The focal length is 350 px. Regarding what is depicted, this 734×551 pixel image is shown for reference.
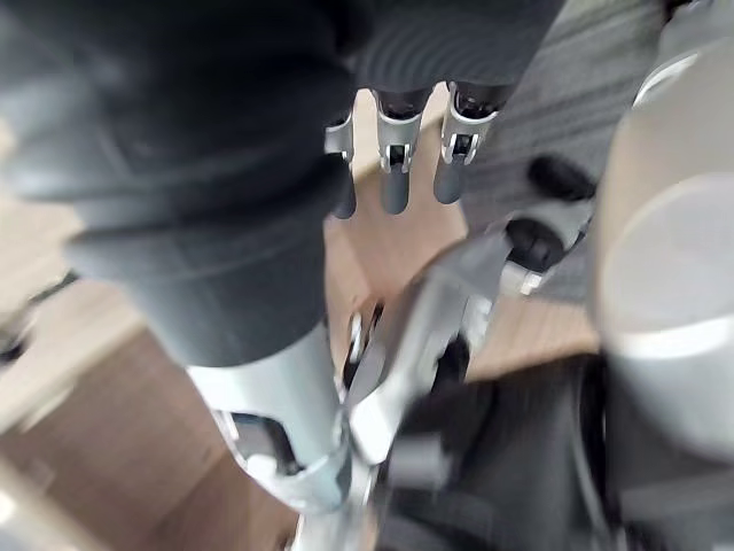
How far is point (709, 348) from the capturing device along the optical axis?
8.0 cm

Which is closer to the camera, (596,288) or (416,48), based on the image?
(416,48)

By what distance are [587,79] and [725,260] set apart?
68.0 cm

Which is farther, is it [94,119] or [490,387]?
[490,387]

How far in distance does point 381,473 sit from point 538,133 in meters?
0.755

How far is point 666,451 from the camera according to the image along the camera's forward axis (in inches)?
3.17

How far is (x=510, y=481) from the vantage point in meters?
0.083

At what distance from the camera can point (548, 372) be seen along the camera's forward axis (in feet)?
0.315

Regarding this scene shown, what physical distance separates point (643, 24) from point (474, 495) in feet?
2.448

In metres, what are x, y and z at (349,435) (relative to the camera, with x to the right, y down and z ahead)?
(-0.002, 0.034, 0.082)

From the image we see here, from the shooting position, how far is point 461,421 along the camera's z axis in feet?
0.304

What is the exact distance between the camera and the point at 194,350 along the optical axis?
0.059 m

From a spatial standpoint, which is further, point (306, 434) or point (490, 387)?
point (490, 387)

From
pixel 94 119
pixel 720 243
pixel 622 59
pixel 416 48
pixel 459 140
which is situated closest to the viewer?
pixel 94 119

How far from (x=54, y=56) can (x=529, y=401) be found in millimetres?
112

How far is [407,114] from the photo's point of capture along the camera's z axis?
146 mm

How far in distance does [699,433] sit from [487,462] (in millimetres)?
49

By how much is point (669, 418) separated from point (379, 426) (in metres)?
0.072

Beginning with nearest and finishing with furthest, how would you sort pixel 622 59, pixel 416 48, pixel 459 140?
1. pixel 416 48
2. pixel 459 140
3. pixel 622 59

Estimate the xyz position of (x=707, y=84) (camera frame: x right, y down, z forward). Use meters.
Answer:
(0.128, -0.075, 0.122)

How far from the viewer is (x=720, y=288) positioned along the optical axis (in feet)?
0.277

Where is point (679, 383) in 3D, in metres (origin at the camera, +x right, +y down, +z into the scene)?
(0.078, 0.023, 0.083)

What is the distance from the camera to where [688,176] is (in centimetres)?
10.2
